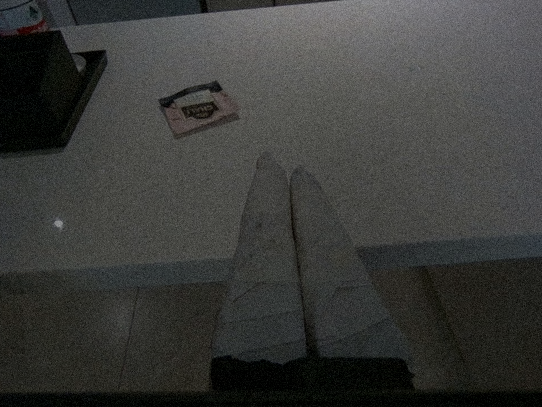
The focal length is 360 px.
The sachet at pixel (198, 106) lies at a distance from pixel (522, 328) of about 30.9 inches.
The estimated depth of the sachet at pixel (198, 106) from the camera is 19.2 inches.
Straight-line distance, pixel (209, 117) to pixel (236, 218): 6.9 inches.
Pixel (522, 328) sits 30.4 inches from the camera.
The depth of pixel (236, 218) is 14.1 inches.
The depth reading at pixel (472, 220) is 13.6 inches.
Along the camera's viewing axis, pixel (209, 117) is 18.6 inches out.
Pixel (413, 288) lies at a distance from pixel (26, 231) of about 45.2 inches.
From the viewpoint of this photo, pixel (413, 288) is 48.0 inches away.
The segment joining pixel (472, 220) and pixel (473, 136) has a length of 5.2 inches.
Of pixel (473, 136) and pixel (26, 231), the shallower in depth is pixel (26, 231).
